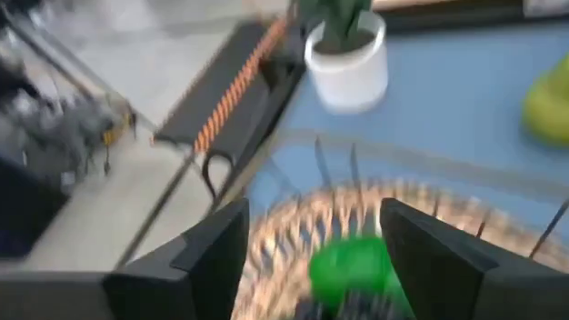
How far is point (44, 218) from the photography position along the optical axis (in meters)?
1.84

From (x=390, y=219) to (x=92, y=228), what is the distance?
6.602 ft

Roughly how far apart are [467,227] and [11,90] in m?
2.93

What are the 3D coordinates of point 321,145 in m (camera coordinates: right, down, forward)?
(0.046, -0.018, 0.364)

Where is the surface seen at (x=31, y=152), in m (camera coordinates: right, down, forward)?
(-1.901, -0.057, 2.209)

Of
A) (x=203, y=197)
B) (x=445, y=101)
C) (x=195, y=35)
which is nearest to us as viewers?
(x=445, y=101)

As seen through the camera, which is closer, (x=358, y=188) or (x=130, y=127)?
(x=358, y=188)

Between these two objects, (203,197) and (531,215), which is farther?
(203,197)

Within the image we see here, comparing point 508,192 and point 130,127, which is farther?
point 130,127

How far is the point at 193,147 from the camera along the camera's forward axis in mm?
1810

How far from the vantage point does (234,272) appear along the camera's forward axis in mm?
88

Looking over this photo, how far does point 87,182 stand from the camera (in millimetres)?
2018

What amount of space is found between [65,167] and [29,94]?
0.74 meters

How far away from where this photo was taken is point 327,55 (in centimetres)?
34.1

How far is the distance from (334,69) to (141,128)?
217.6 cm

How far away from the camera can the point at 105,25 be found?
4.03m

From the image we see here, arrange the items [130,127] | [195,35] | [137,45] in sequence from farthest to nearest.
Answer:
[137,45]
[195,35]
[130,127]

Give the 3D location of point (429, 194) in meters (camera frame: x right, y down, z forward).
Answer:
(0.135, 0.032, 0.271)

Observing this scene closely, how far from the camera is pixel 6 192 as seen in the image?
1.69m

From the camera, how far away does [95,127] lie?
2354mm

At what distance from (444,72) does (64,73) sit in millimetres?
3025

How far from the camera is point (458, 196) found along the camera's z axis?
0.26m

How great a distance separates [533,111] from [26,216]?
2356mm
